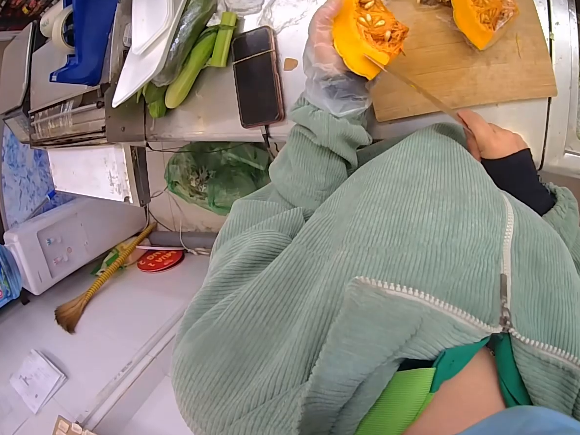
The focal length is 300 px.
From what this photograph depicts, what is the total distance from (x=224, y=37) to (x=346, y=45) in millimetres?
267

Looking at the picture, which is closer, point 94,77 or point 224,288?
point 224,288

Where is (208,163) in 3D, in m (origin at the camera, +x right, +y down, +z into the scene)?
(-0.380, -0.243, 1.351)

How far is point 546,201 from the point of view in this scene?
24.8 centimetres

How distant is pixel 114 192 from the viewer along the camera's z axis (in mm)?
602

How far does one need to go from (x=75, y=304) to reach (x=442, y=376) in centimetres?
167.1

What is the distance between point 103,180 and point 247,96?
38.9 cm

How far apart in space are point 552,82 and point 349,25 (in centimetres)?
33.0

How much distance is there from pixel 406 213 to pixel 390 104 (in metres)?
0.242

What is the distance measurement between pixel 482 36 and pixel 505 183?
0.677ft

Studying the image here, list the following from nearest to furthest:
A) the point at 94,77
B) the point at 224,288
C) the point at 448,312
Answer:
the point at 448,312, the point at 224,288, the point at 94,77

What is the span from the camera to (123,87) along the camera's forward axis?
1.450 ft

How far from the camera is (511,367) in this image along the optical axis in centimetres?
13.4

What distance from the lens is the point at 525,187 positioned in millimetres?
253

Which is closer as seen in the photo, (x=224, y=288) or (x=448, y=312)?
(x=448, y=312)

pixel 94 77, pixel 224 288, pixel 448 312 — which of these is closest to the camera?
pixel 448 312

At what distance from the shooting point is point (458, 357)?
13.7cm

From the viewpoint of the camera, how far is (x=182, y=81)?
0.475m

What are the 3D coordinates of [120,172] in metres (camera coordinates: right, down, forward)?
(-0.373, -0.093, 0.575)

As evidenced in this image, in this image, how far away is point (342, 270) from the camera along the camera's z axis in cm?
20.4

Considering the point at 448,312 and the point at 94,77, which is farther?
the point at 94,77

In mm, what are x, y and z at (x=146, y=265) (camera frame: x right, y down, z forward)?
(-876, 287, 1661)

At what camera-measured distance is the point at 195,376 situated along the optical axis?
0.163 m
